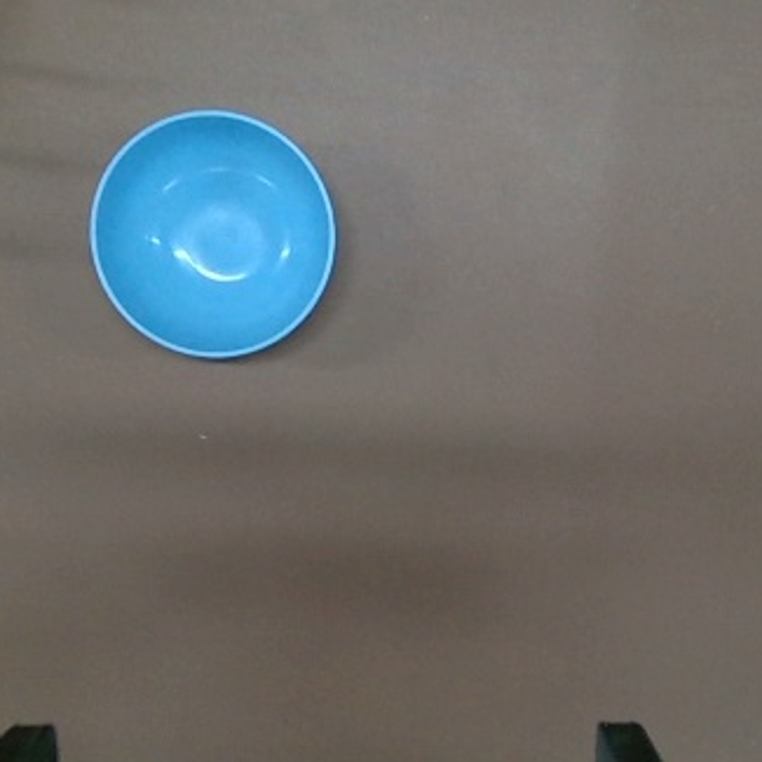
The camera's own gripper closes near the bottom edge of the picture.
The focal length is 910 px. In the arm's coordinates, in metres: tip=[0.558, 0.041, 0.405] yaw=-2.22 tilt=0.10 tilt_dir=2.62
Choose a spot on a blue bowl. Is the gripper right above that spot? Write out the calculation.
Blue bowl: pixel (209, 235)
Spot straight below the gripper: (361, 374)
Offset right in the picture ~ -0.087 m
Offset up in the picture ~ 0.087 m
Picture right, in the arm's axes = (cos(yaw), sin(yaw)) = (cos(-2.22), sin(-2.22)) = (-0.605, -0.797)
Picture up, in the arm's axes = (-sin(yaw), cos(yaw)) = (0.797, -0.605)
Move = offset right * picture right + offset up * picture up = -0.087 * (-0.605, -0.797) + 0.087 * (0.797, -0.605) = (0.122, 0.017) m
New position = tip + move = (0.558, 0.041) + (0.122, 0.017) = (0.680, 0.058) m
Length of the move = sqrt(0.122**2 + 0.017**2) = 0.123 m
Lined up (within 0.02 m)? 0.123 >= 0.02, so no
